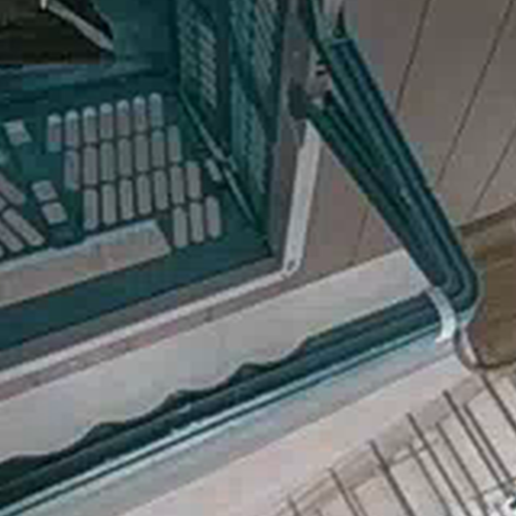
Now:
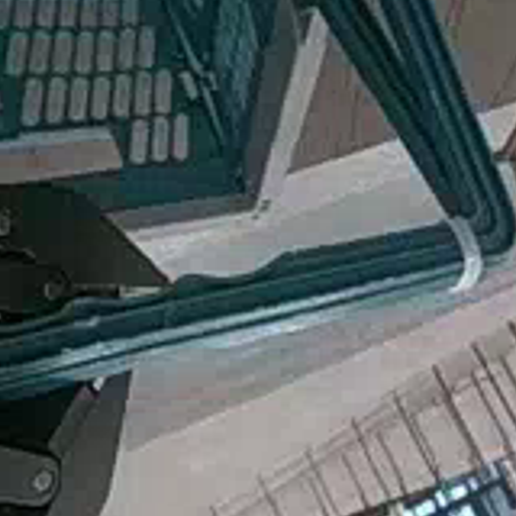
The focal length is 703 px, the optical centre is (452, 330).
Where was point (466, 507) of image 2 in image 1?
out of view
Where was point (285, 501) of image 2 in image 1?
out of view
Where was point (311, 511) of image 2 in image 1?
out of view
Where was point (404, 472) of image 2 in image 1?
out of view
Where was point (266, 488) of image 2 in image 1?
out of view
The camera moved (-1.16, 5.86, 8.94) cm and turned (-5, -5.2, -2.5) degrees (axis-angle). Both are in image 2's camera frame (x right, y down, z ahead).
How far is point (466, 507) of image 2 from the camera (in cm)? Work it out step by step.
Same point in image 1: out of view, so can't triangulate
Estimated depth ≈ 713.8 cm
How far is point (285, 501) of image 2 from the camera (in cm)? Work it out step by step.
Same point in image 1: out of view, so can't triangulate
Estimated depth ≈ 503.1 cm
